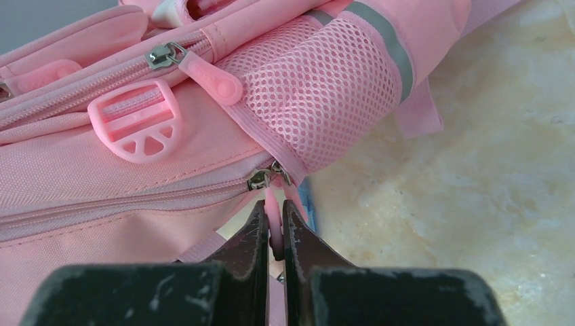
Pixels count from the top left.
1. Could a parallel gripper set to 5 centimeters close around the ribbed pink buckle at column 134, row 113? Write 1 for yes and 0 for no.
1
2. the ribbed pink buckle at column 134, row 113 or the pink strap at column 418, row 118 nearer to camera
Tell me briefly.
Closer: the ribbed pink buckle
